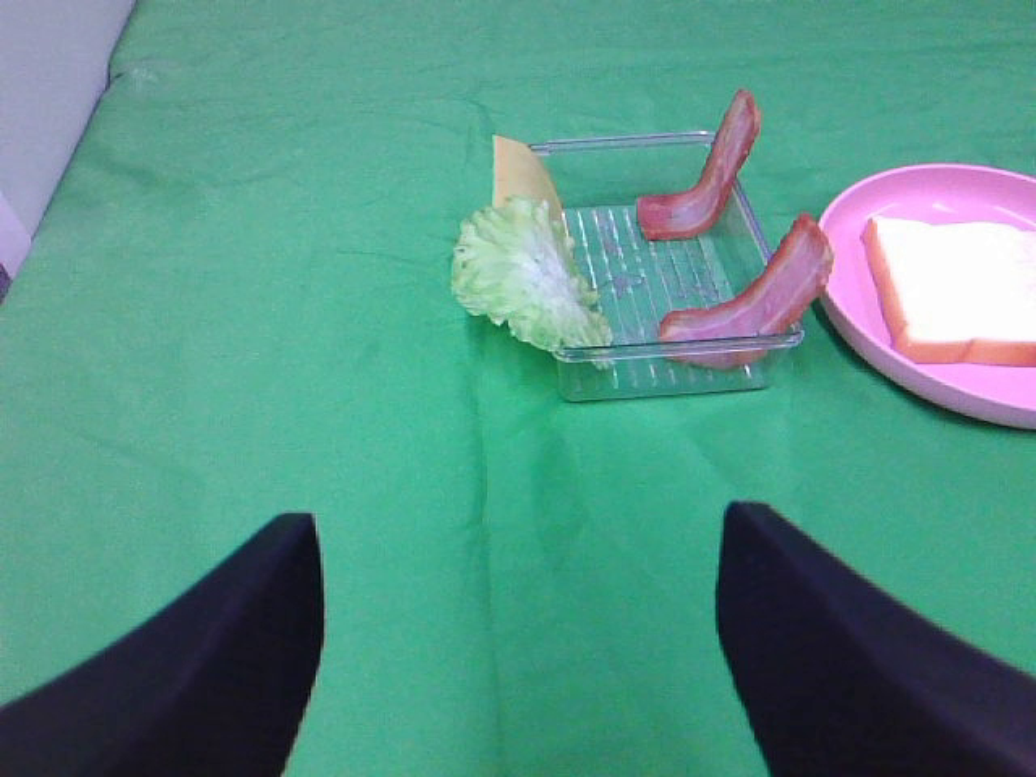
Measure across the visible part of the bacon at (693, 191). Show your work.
True span ≈ 10.1 cm
Edges: (651, 238), (760, 120)
Span in pixels = √((760 − 651)² + (238 − 120)²) = 161 px
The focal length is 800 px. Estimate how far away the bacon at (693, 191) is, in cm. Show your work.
Distance from the camera = focal length × true span ÷ span in pixels = 800 × 10.1 ÷ 161 = 50.2 cm
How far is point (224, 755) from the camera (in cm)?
8.4
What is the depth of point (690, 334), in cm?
47.6
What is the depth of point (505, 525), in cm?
39.9
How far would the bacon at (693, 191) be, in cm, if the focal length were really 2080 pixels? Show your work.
Distance from the camera = focal length × true span ÷ span in pixels = 2080 × 10.1 ÷ 161 = 130.5 cm
